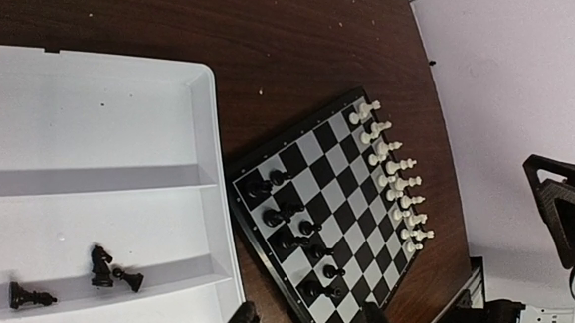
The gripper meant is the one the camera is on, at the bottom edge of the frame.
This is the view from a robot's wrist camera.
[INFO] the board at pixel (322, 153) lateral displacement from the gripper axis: right 15 millimeters
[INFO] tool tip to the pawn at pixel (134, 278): 195 millimeters
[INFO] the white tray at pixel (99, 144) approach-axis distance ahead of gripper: 150 millimeters
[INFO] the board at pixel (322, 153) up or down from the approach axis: down
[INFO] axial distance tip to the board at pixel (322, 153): 293 millimeters
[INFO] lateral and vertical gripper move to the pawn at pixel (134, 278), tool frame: left 136 millimeters, down 101 millimeters
